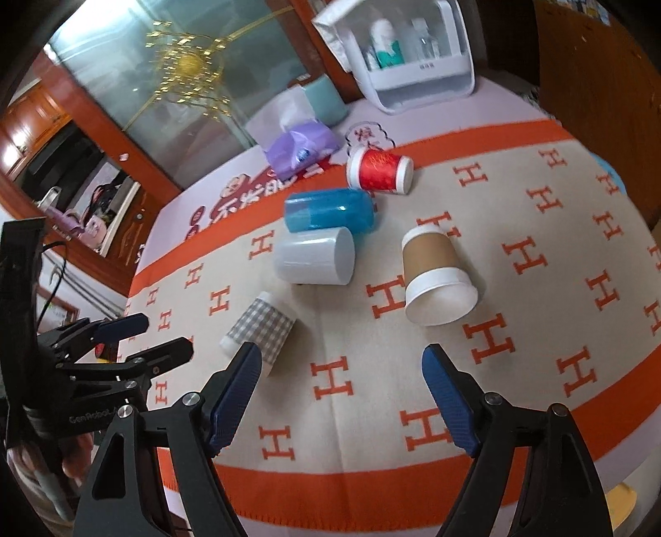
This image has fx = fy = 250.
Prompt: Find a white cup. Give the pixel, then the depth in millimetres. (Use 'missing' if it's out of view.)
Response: (314, 256), 298 mm

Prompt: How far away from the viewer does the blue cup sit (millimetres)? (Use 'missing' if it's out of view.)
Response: 315

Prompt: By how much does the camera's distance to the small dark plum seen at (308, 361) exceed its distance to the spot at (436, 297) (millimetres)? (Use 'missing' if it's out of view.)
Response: missing

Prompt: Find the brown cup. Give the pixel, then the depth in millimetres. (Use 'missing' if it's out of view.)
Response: (436, 275), 217 mm

